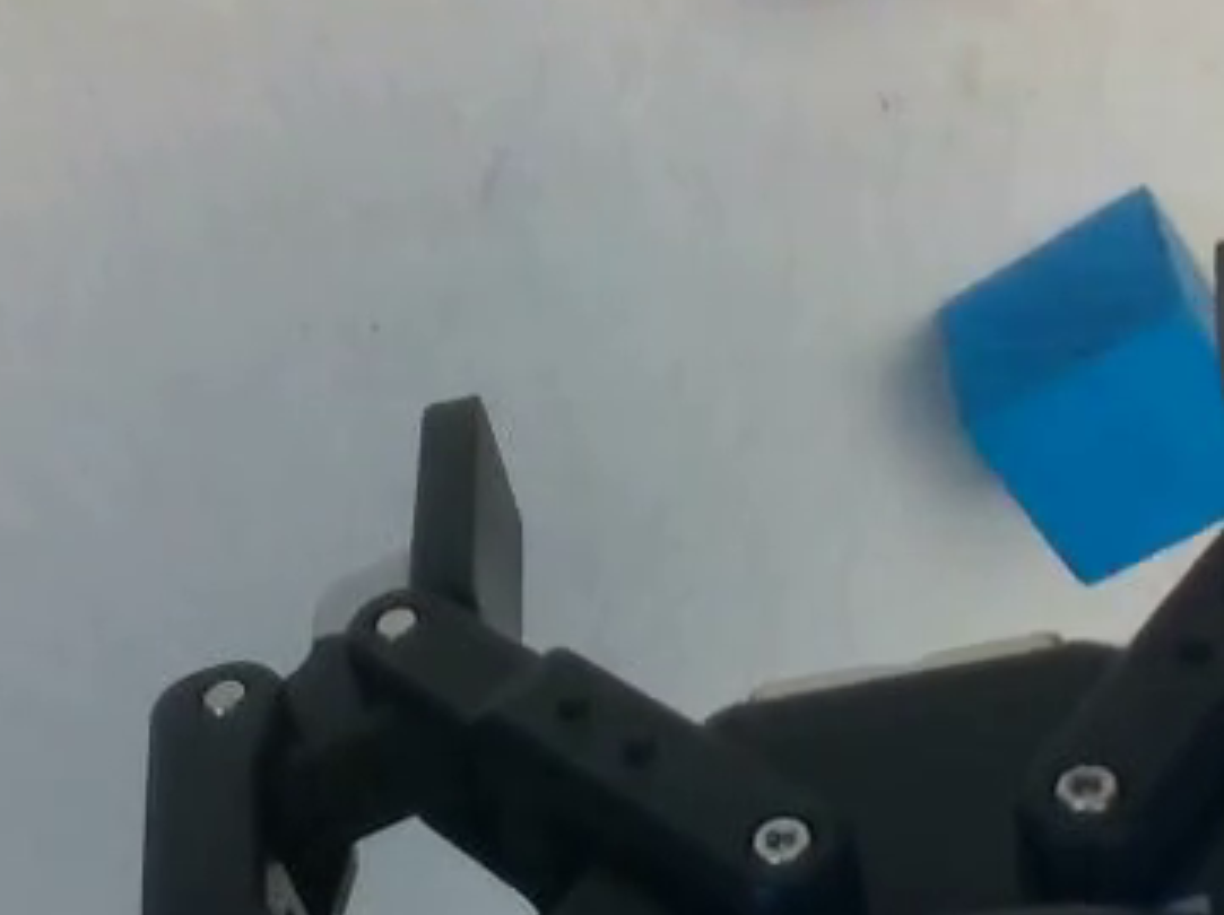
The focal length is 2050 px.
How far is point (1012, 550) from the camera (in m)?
0.486
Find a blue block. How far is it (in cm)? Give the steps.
Location: (1083, 347)
Edge pixels: (1028, 257), (1191, 534)
Size in the image = sqrt((1191 - 1028)^2 + (534 - 257)^2) = 321 px
Physical size ≈ 6.7 cm
Distance from the camera = focal length * physical size / size in the image = 2050 * 6.7 / 321 = 42.8 cm
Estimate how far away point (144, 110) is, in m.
0.423
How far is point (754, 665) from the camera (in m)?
0.511
